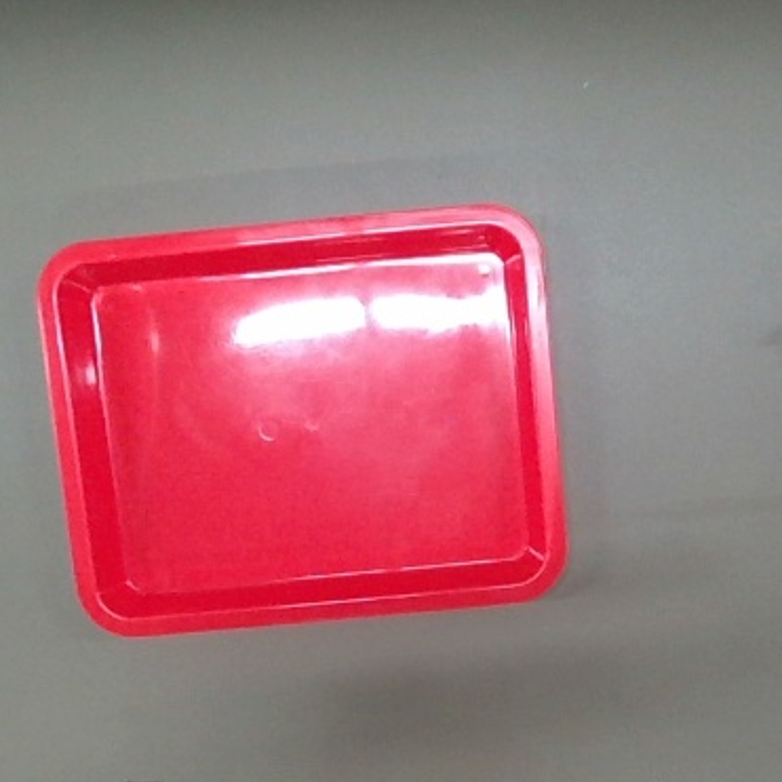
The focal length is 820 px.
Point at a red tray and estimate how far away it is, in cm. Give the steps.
Pixel: (74, 445)
Edges: (57, 444), (552, 398)
Apparent span = sqrt((552 - 57)**2 + (444 - 398)**2) = 497 px
True span ~ 33.0 cm
Depth = focal length * true span / apparent span = 820 * 33.0 / 497 = 54.4 cm
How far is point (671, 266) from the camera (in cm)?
56.2
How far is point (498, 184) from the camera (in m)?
0.556
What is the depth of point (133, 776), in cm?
59.3
